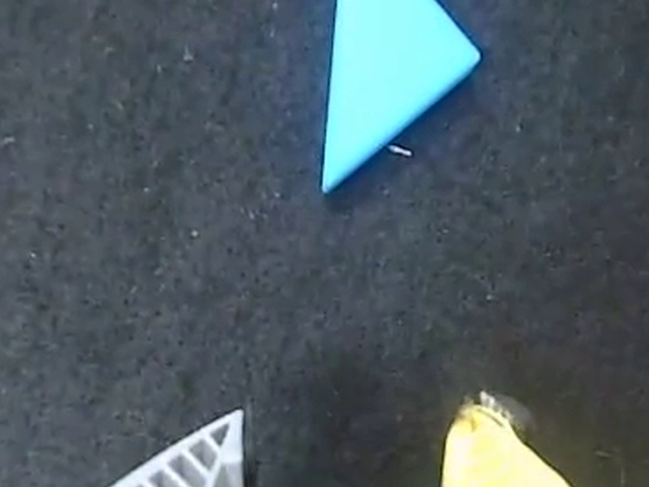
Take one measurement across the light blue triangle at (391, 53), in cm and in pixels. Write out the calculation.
Physical size ~ 2.5 cm
Edge pixels: (332, 49), (479, 61)
Size in the image = sqrt((479 - 332)**2 + (61 - 49)**2) = 147 px
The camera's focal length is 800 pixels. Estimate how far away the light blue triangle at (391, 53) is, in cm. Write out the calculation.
Distance = focal length * physical size / size in the image = 800 * 2.5 / 147 = 13.6 cm
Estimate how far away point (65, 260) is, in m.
0.146
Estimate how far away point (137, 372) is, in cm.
14.6
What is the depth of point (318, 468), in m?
0.145
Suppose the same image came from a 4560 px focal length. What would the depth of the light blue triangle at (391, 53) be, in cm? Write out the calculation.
Distance = focal length * physical size / size in the image = 4560 * 2.5 / 147 = 77.6 cm
